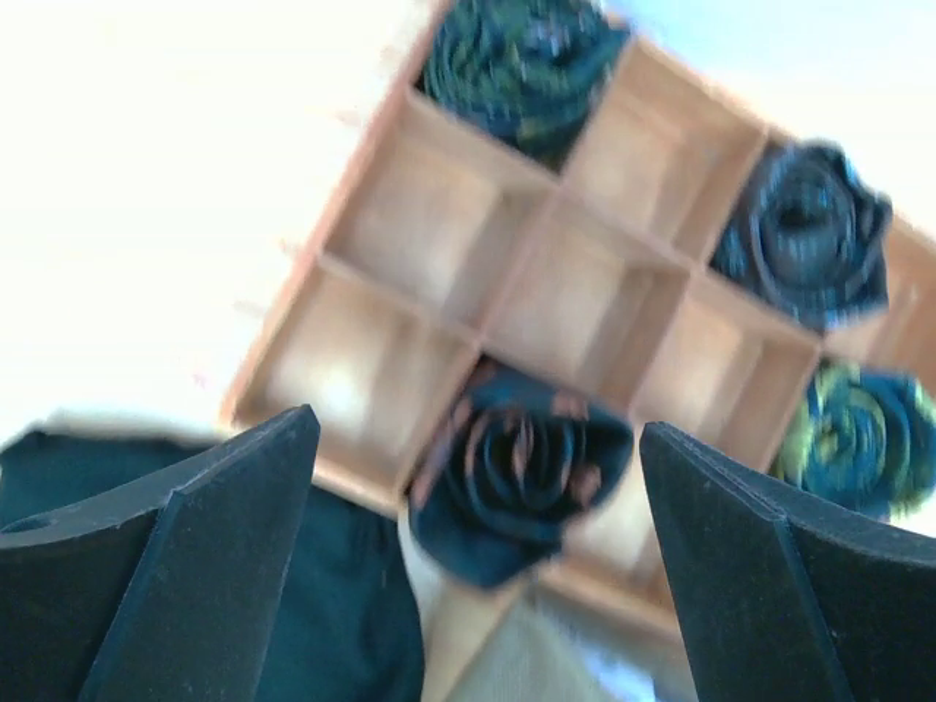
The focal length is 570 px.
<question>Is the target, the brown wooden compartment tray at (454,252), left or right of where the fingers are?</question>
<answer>left</answer>
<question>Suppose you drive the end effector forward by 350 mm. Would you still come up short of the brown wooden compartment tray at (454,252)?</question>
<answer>no</answer>
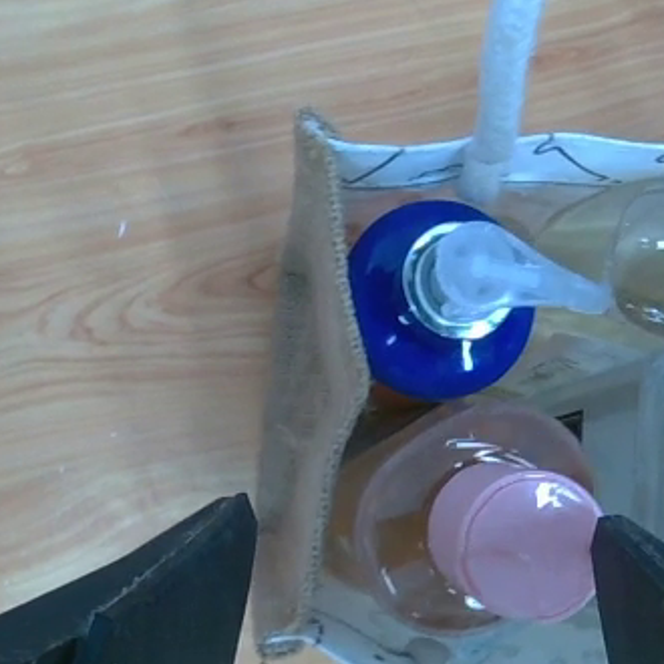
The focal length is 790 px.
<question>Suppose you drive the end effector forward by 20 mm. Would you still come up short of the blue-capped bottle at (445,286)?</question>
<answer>yes</answer>
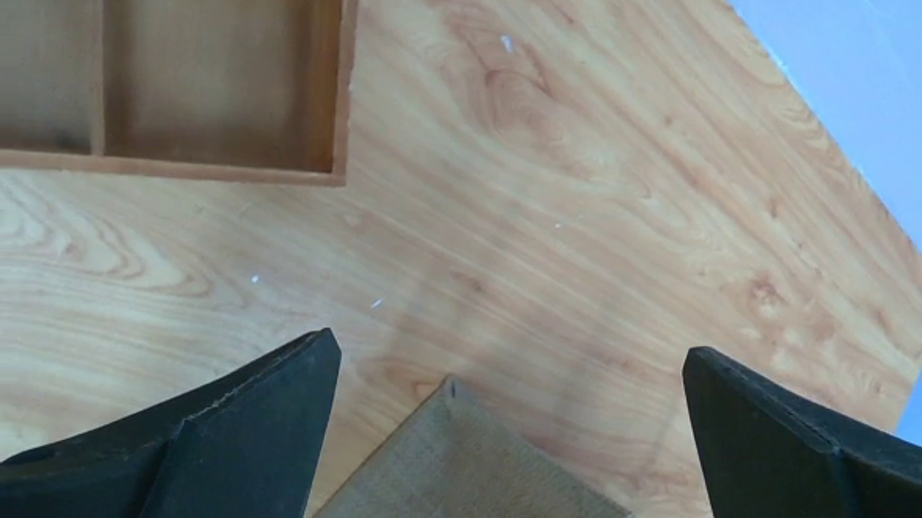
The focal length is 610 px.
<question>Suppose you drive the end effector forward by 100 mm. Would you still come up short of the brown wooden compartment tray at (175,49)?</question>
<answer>yes</answer>
